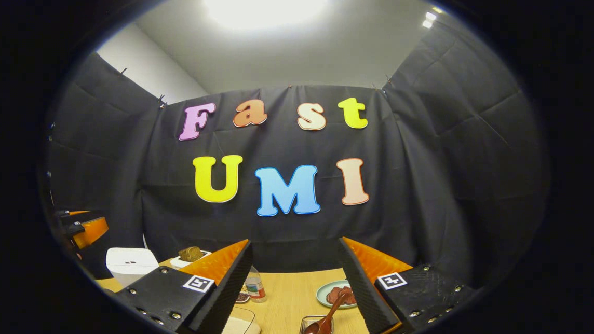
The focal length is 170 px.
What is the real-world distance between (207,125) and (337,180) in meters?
0.945

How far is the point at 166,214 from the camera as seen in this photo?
0.820m

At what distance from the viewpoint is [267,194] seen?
3.051ft

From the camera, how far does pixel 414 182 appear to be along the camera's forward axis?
2.664 feet

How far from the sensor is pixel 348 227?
869mm

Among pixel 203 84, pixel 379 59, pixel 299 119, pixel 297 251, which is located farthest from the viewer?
pixel 203 84

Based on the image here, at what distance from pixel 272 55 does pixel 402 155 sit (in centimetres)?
218.7

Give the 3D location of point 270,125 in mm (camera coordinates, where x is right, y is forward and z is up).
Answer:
(-175, 1062, 312)

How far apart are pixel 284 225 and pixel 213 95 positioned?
1186mm

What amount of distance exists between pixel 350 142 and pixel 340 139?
67 mm

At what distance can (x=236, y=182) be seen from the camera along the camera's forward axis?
93.6 centimetres

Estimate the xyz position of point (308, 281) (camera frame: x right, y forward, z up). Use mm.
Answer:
(56, 583, -582)

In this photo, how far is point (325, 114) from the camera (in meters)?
1.101

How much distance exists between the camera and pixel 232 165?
95.7cm

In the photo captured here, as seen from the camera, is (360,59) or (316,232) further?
(360,59)

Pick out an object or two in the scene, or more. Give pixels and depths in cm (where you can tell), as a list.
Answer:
- clear-lidded box (241, 331)
- green plate (322, 296)
- small bottle (255, 288): 40.6 cm

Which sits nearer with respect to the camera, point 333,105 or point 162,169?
point 162,169

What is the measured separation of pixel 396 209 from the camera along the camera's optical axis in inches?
33.29
